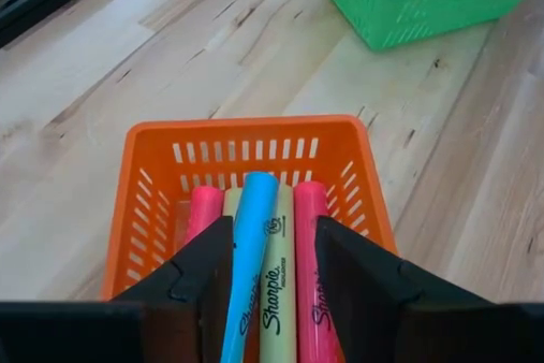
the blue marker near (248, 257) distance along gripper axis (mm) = 38
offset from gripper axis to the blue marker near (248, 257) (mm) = left by 9, then down by 34
